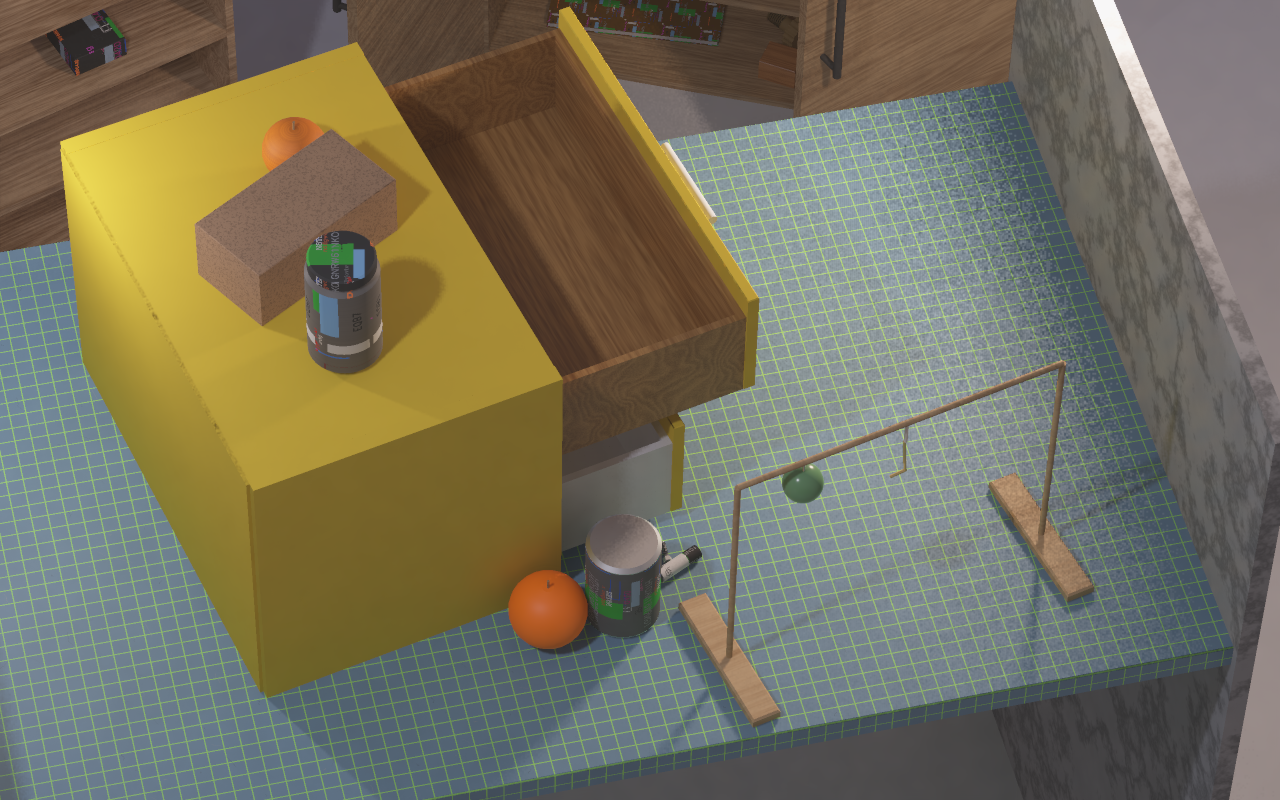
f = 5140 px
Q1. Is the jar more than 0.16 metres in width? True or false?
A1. False

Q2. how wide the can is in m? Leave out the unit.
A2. 0.07

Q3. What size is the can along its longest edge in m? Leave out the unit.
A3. 0.13

